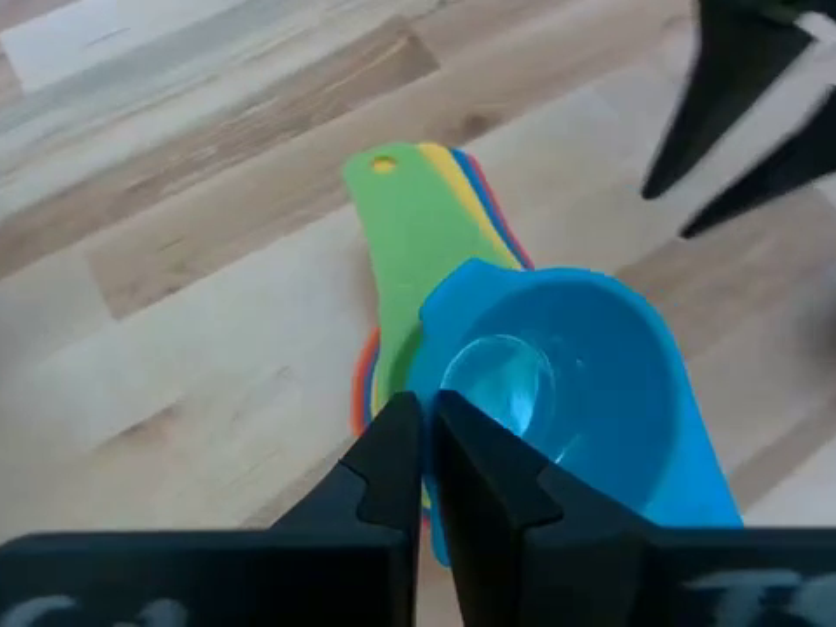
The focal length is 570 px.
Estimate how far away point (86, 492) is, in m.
0.236
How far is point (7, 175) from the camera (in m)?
0.292
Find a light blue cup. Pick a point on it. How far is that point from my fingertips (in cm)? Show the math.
Where the fingertips would meet: at (424, 416), depth ≈ 11.0 cm
Light blue cup: at (547, 342), depth ≈ 13.1 cm
Ahead = object depth − fingertip depth = 13.1 − 11.0 = 2.1 cm
Right of the fingertips ≈ 3.1 cm
Down from the fingertips ≈ -1.3 cm
Straight-line distance = √(ahead² + right² + down²) = √(2.1² + 3.1² + (-1.3)²) = 4.0 cm
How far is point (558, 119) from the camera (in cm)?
27.3
